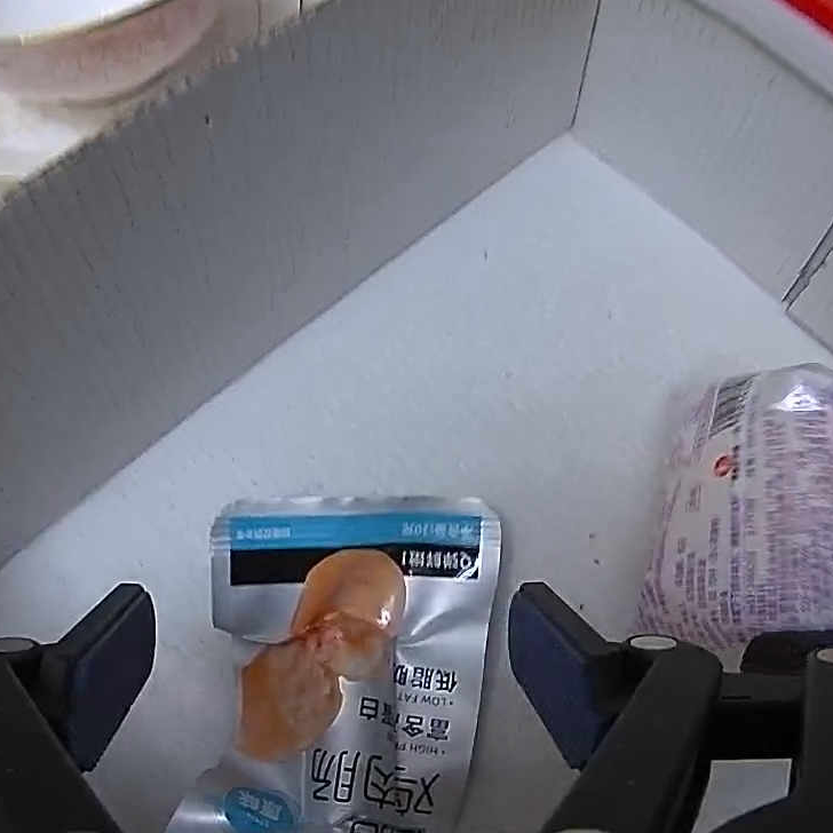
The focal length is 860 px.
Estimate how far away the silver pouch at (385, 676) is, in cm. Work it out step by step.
Real size ≈ 6.2 cm
Edge pixels: (236, 656), (481, 690)
Size in pixels = √((481 - 236)² + (690 - 656)²) = 247 px
Depth = focal length × real size / size in pixels = 860 × 6.2 / 247 = 21.6 cm
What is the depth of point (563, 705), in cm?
11.5
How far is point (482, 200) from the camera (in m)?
0.277
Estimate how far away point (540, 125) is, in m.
0.274
